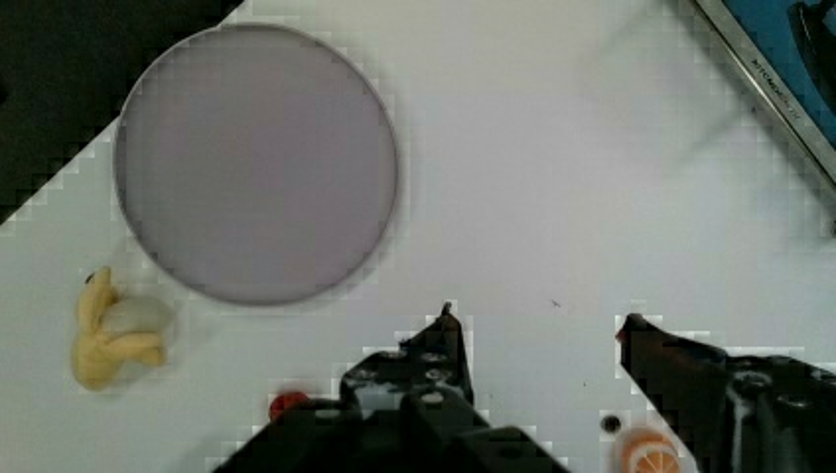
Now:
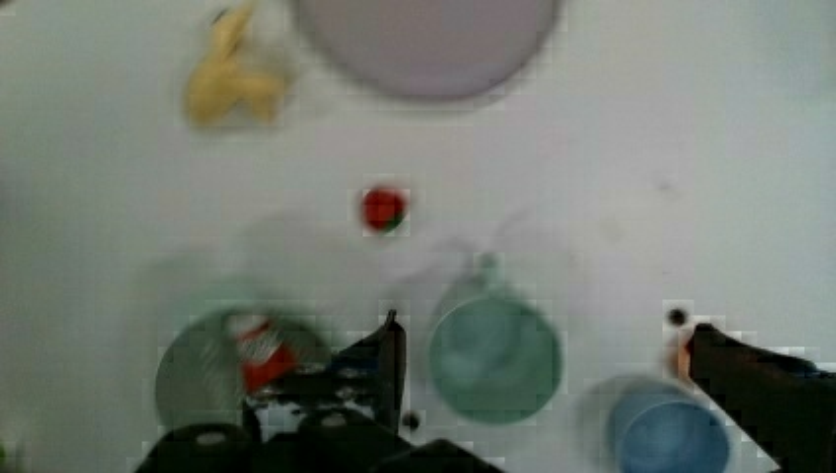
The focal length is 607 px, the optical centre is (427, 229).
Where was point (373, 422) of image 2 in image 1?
on the gripper
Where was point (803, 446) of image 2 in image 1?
on the gripper
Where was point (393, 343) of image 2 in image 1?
on the gripper
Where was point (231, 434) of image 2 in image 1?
on the gripper
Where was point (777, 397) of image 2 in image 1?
on the gripper
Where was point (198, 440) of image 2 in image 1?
on the gripper
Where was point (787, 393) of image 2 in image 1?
on the gripper
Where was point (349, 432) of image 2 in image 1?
on the gripper
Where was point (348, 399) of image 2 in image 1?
on the gripper
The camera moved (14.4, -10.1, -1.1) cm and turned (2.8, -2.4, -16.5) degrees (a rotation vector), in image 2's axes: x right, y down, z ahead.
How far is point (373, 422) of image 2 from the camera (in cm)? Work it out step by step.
In image 1: it moves with the camera, so can't triangulate
Depth by eye ≈ 10.3 cm
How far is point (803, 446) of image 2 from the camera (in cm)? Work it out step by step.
In image 1: it moves with the camera, so can't triangulate
Depth by eye ≈ 12.2 cm
